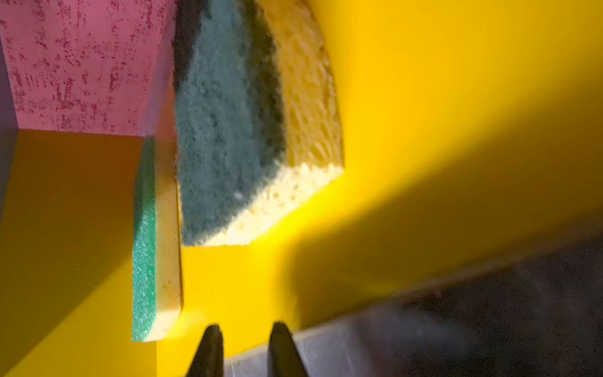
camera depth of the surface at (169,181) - 25.2 cm
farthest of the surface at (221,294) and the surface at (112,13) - the surface at (112,13)
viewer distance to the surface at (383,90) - 7.8 cm
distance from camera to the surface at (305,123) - 8.6 cm
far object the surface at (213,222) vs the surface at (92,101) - the surface at (92,101)
